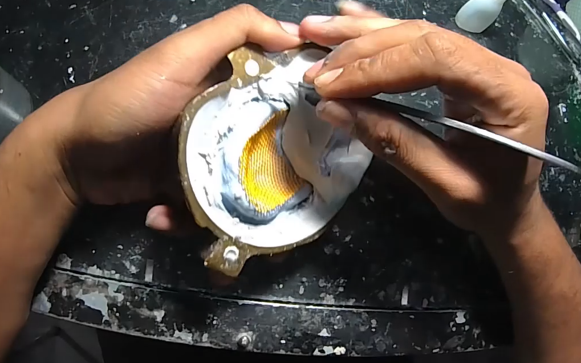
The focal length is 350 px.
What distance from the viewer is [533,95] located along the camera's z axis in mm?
111

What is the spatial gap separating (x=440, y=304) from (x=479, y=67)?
0.575 feet

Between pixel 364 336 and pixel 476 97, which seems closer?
pixel 476 97

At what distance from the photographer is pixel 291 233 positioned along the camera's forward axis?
0.570 feet

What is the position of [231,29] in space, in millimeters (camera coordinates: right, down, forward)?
(-24, -64, 136)

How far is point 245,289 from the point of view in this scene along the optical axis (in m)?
0.21

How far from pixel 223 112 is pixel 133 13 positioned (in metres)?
0.16

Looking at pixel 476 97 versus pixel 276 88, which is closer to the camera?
pixel 476 97

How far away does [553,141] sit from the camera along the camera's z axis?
0.27 metres

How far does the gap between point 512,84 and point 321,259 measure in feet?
0.49

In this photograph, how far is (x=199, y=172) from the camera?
13.9cm

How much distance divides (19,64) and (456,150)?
30.6 cm

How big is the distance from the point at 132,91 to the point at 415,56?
0.11 metres

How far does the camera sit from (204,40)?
13.2 centimetres

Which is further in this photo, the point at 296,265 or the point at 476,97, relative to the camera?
the point at 296,265

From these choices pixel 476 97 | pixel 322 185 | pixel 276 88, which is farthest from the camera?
pixel 322 185

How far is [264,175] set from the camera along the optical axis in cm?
16.7

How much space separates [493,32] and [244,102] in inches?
11.37

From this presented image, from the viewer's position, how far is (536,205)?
6.12 inches

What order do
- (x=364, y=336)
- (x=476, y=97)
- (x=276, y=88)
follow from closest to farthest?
(x=476, y=97)
(x=276, y=88)
(x=364, y=336)

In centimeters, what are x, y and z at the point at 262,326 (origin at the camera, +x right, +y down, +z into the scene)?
(-1.7, 8.8, 20.2)

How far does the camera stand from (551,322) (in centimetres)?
16.7

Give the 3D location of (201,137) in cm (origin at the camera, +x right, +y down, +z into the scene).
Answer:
(-3.6, -1.8, 13.8)
